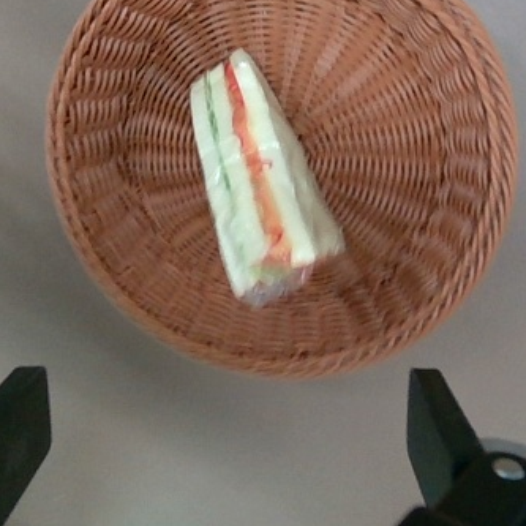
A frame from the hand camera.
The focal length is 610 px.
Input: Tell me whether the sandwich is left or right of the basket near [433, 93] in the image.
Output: Left
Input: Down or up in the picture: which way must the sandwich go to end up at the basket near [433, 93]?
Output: Up
